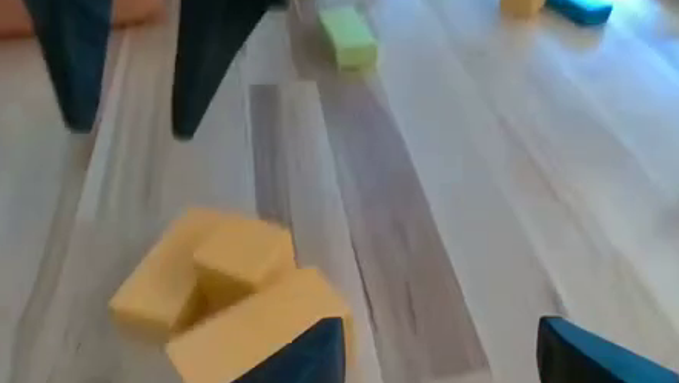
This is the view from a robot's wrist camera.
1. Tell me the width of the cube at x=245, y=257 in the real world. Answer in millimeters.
38 millimeters
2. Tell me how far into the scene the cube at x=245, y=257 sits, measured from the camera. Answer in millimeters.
197 millimeters
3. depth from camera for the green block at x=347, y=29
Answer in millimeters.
359 millimeters
